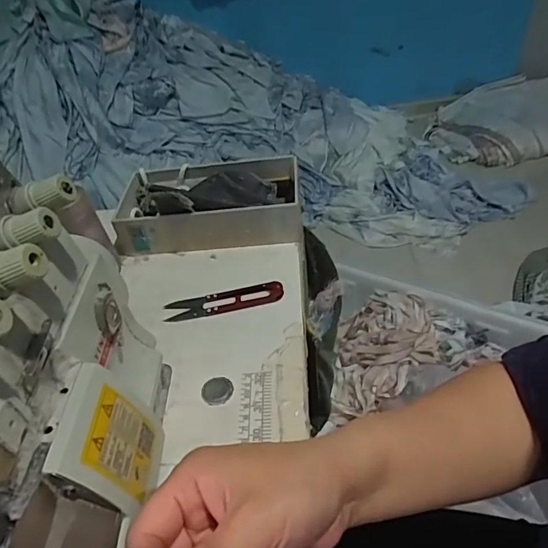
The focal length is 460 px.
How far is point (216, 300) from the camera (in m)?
0.456
